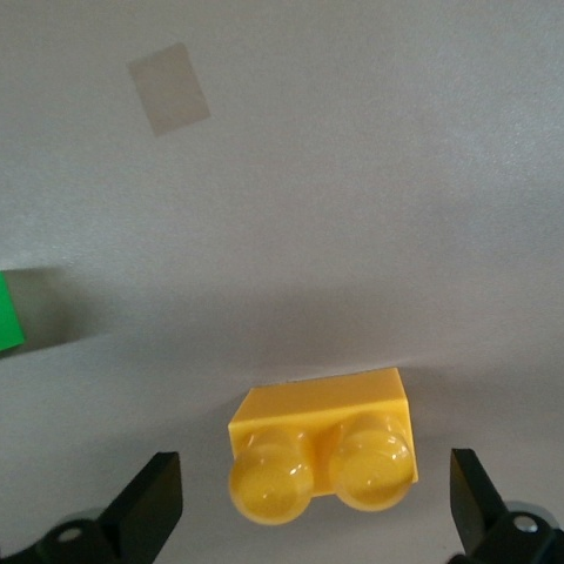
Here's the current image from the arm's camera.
The span of the yellow block located at (326, 435) from edge to edge is 6 cm.
